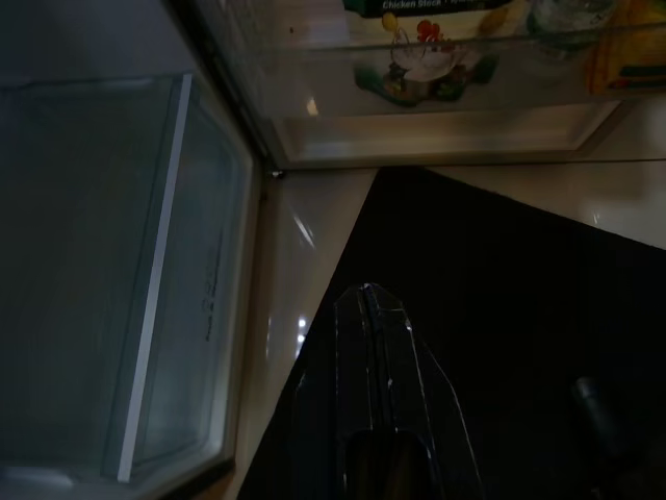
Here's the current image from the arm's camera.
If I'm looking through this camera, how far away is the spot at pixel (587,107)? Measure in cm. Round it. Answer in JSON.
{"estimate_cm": 60}
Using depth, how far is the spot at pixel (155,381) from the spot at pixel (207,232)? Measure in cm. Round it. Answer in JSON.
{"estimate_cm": 21}
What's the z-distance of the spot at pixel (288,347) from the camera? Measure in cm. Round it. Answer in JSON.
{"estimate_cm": 66}
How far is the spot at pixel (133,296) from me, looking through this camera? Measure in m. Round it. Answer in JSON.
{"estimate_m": 0.42}
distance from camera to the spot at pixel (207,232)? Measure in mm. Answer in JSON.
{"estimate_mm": 574}
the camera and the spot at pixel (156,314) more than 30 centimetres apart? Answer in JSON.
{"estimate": true}
